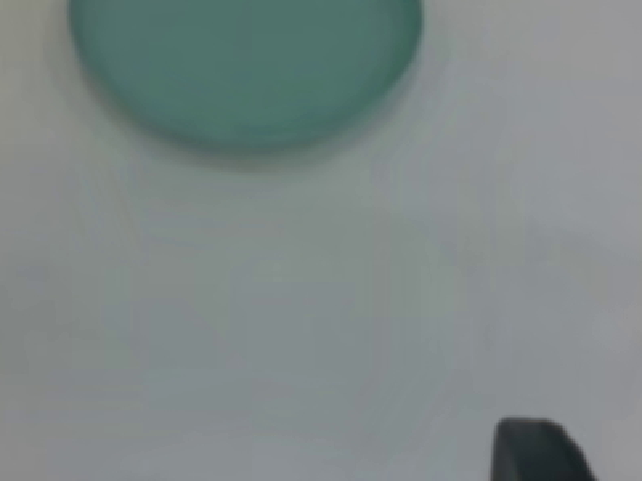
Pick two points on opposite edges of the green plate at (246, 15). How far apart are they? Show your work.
True size ~ 20.3 cm
Edges: (71, 16), (421, 16)
Size in pixels = 421 - 71 = 350 px
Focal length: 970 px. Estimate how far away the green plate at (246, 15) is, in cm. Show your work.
Distance = focal length * true size / size in pixels = 970 * 20.3 / 350 = 56.3 cm
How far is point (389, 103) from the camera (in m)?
0.551
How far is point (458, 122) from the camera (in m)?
0.545
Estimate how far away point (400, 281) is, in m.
0.494
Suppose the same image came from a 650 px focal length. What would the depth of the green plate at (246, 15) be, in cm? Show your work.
Distance = focal length * true size / size in pixels = 650 * 20.3 / 350 = 37.7 cm
